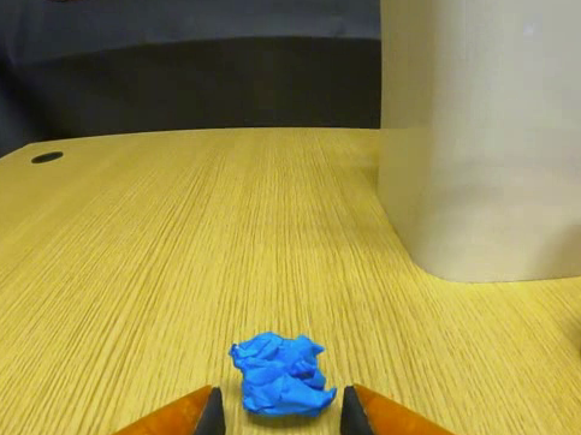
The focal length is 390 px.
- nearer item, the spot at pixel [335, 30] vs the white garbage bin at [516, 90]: the white garbage bin at [516, 90]
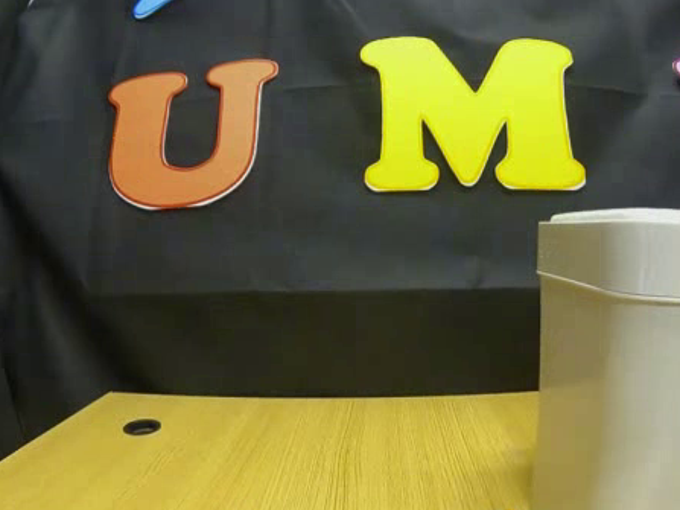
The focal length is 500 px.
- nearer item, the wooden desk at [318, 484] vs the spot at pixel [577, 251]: the spot at pixel [577, 251]
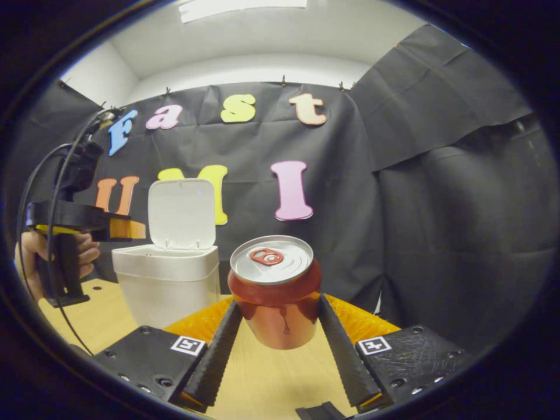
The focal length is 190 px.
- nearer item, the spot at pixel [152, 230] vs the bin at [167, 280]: the bin at [167, 280]
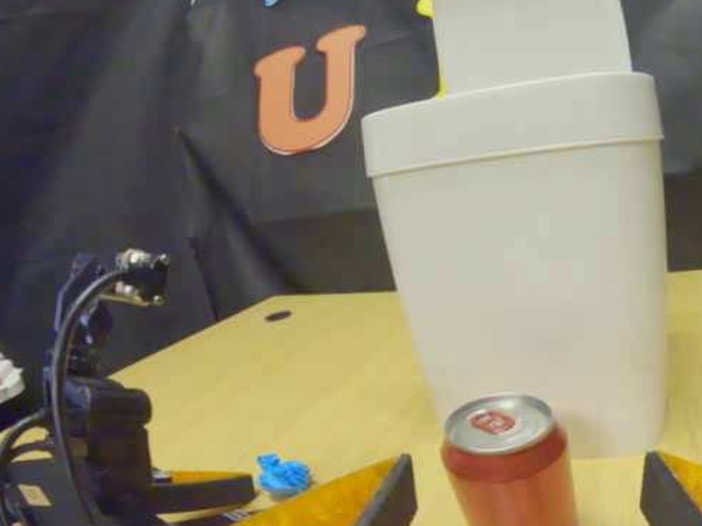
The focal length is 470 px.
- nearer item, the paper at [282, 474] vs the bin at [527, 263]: the bin
